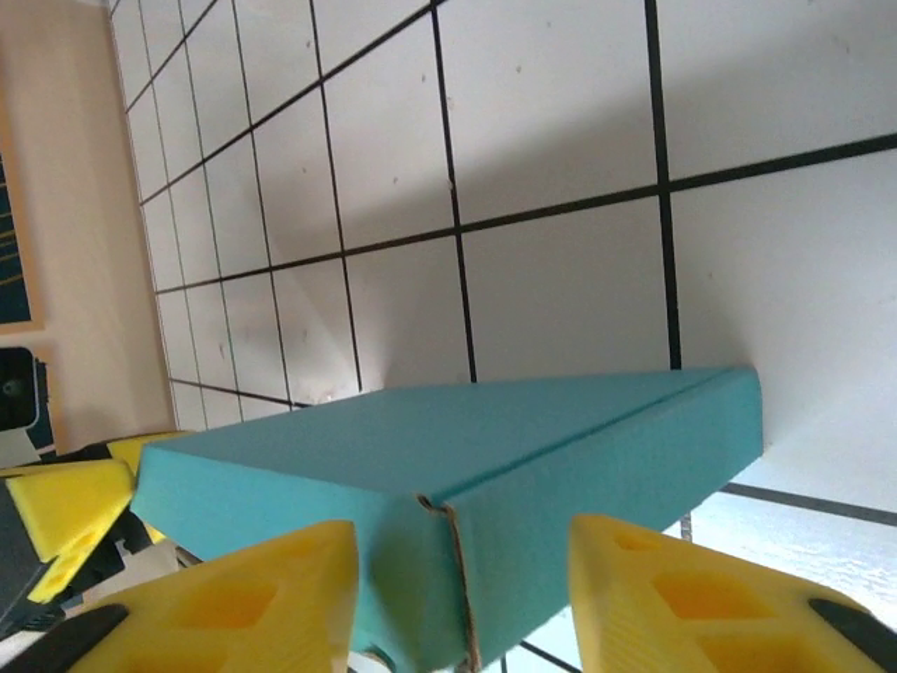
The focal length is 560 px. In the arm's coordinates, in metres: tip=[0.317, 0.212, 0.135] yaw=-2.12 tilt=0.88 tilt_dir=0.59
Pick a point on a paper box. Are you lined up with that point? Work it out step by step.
Paper box: at (463, 483)
Going straight down, the gripper lands at: (460, 546)
Offset right in the image ≈ -0.001 m
Offset up in the image ≈ 0.010 m
Image right, in the arm's axes = (cos(yaw), sin(yaw)) = (cos(-2.12), sin(-2.12)) = (-0.522, -0.853)
Image up, in the arm's axes = (-sin(yaw), cos(yaw)) = (0.853, -0.522)
Move = offset right * image right + offset up * image up = -0.001 * (-0.522, -0.853) + 0.010 * (0.853, -0.522) = (0.009, -0.004) m
Target = tip + move = (0.317, 0.212) + (0.009, -0.004) = (0.326, 0.208) m
Distance to move = sqrt(0.009^2 + (-0.004)^2) = 0.010 m
Lined up (within 0.02 m)? 0.010 < 0.02, so yes
